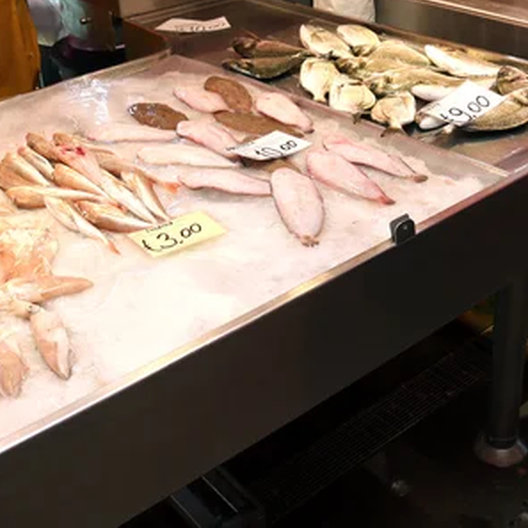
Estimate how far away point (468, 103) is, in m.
1.717
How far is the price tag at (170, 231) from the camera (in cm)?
135.8
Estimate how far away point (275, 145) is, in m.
1.607
